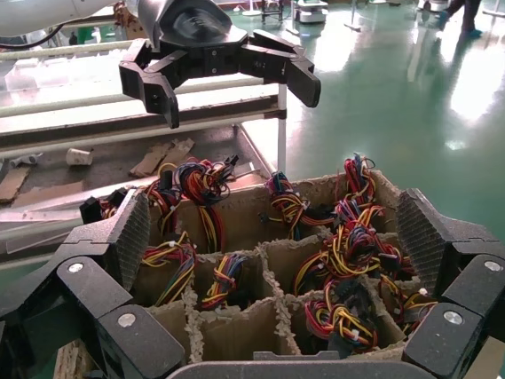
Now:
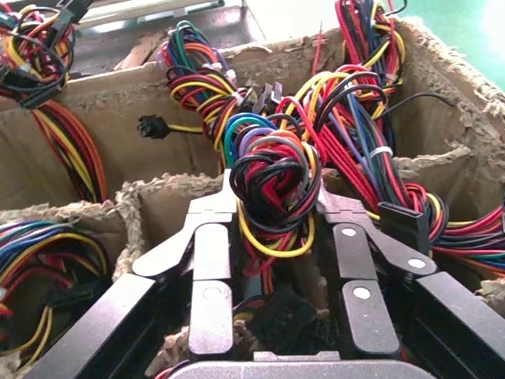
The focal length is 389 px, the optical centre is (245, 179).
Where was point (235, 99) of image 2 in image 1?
[303, 206]
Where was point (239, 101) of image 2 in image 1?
[305, 207]
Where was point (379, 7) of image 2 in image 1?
[363, 167]
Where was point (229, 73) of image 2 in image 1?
[297, 193]
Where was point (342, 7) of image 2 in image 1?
[347, 167]
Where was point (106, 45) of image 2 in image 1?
[122, 151]
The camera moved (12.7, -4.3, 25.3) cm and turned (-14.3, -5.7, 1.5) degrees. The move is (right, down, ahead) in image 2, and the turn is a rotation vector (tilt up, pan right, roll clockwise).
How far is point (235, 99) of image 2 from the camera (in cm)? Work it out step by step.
Match in image 1: (303, 206)
Lens distortion: small
With the camera's turn undone = (303, 206) rotated by (14.3, 5.7, -1.5) degrees = (344, 105)
Disparity in x = 344 - 235 = 109 px
Pixels from centre = 344 - 245 = 99 px
Depth = (focal length · move right - pixels from centre · move ahead) / disparity = (389 · 12.7 - 99 · 25.3) / 109 = (4940.3 - 2504.7) / 109 = 2435.6 / 109 = 22.3 cm
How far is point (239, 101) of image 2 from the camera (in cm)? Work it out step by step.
Match in image 1: (305, 207)
Lens distortion: small
With the camera's turn undone = (305, 207) rotated by (14.3, 5.7, -1.5) degrees = (346, 106)
Disparity in x = 346 - 239 = 107 px
Pixels from centre = 346 - 245 = 101 px
Depth = (focal length · move right - pixels from centre · move ahead) / disparity = (389 · 12.7 - 101 · 25.3) / 107 = (4940.3 - 2555.3) / 107 = 2385 / 107 = 22.3 cm
